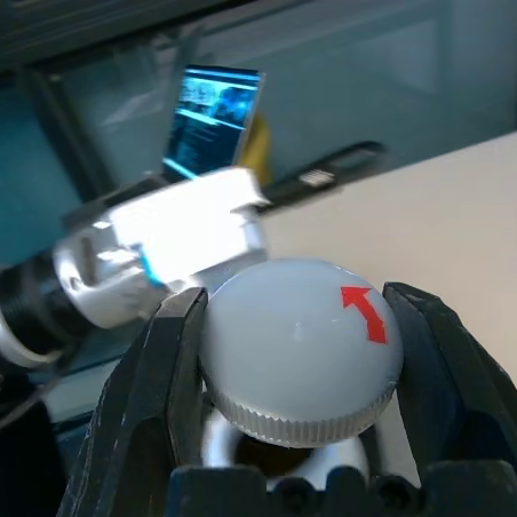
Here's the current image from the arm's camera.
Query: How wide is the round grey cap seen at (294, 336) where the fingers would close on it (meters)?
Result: 0.048 meters
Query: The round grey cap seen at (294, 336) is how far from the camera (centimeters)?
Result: 10.6 centimeters
